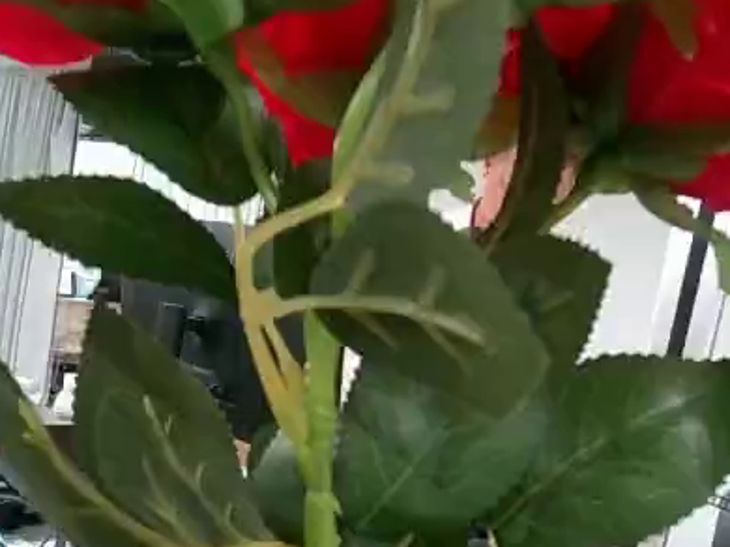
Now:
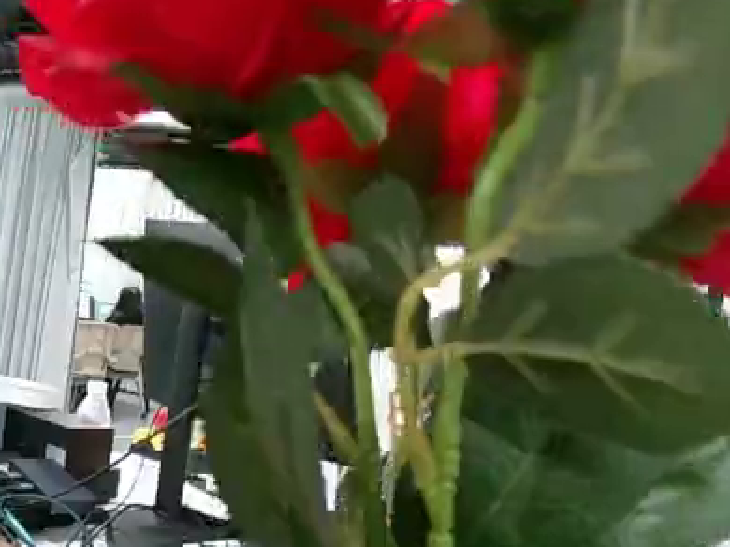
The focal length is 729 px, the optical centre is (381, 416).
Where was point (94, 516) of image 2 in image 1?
hidden
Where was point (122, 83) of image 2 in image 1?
moved
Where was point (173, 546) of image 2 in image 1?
out of view
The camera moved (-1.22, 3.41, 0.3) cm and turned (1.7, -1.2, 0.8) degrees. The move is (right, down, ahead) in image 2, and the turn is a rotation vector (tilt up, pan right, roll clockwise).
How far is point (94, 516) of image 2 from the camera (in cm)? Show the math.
In image 1: hidden, so can't triangulate
Depth ≈ 104.4 cm
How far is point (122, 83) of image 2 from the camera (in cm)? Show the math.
In image 1: it moved, so can't triangulate
Depth ≈ 11.0 cm
